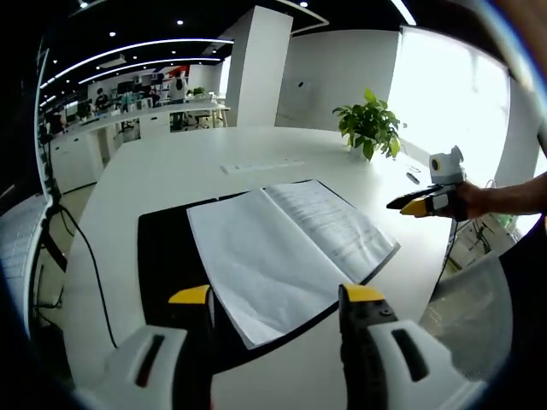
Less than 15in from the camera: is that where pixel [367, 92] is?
No.
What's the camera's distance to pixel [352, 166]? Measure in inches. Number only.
28.6
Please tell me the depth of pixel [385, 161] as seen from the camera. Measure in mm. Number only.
960
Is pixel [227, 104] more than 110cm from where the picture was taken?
Yes.
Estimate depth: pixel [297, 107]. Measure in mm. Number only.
3102
